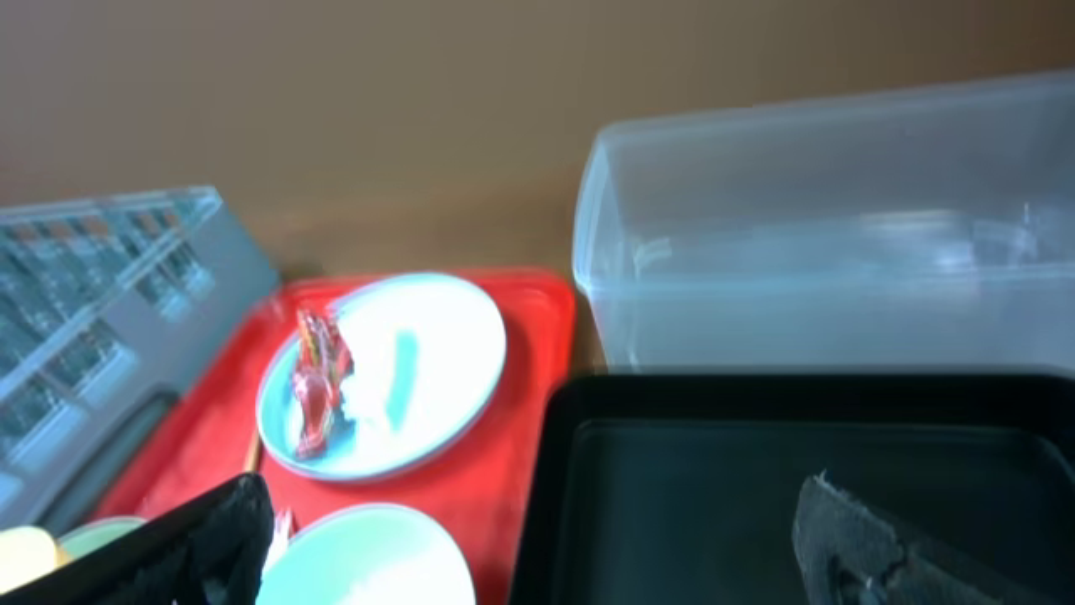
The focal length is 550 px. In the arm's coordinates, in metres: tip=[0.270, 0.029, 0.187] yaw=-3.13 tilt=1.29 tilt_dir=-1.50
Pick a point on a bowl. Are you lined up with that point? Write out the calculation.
Bowl: pixel (363, 563)
Where the gripper would land if lowered vertically: below the image
Offset right in the image ≈ -0.119 m
Offset up in the image ≈ 0.066 m
Image right, in the arm's axes = (cos(yaw), sin(yaw)) = (cos(-3.13), sin(-3.13)) = (-1.000, -0.012)
Image up, in the arm's axes = (-sin(yaw), cos(yaw)) = (0.012, -1.000)
Move = offset right · image right + offset up · image up = -0.119 · (-1.000, -0.012) + 0.066 · (0.012, -1.000) = (0.120, -0.065) m
New position = tip + move = (0.270, 0.029) + (0.120, -0.065) = (0.390, -0.036) m
Length of the move = √(0.120² + (-0.065)²) = 0.136 m
Lined up (within 0.02 m)? 0.136 ≥ 0.02, so no
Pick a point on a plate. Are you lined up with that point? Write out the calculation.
Plate: pixel (445, 338)
Where the gripper would land if lowered vertically: below the image
Offset right in the image ≈ -0.109 m
Offset up in the image ≈ 0.247 m
Image right, in the arm's axes = (cos(yaw), sin(yaw)) = (cos(-3.13), sin(-3.13)) = (-1.000, -0.012)
Image up, in the arm's axes = (-sin(yaw), cos(yaw)) = (0.012, -1.000)
Move = offset right · image right + offset up · image up = -0.109 · (-1.000, -0.012) + 0.247 · (0.012, -1.000) = (0.112, -0.246) m
New position = tip + move = (0.270, 0.029) + (0.112, -0.246) = (0.382, -0.217) m
Length of the move = √(0.112² + (-0.246)²) = 0.270 m
Lined up (within 0.02 m)? 0.270 ≥ 0.02, so no
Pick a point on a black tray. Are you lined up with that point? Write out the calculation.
Black tray: pixel (756, 454)
Where the gripper would land if lowered vertically: below the image
Offset right in the image ≈ 0.086 m
Offset up in the image ≈ 0.124 m
Image right, in the arm's axes = (cos(yaw), sin(yaw)) = (cos(-3.13), sin(-3.13)) = (-1.000, -0.012)
Image up, in the arm's axes = (-sin(yaw), cos(yaw)) = (0.012, -1.000)
Move = offset right · image right + offset up · image up = 0.086 · (-1.000, -0.012) + 0.124 · (0.012, -1.000) = (-0.085, -0.125) m
New position = tip + move = (0.270, 0.029) + (-0.085, -0.125) = (0.185, -0.096) m
Length of the move = √((-0.085)² + (-0.125)²) = 0.151 m
Lined up (within 0.02 m)? 0.151 ≥ 0.02, so no
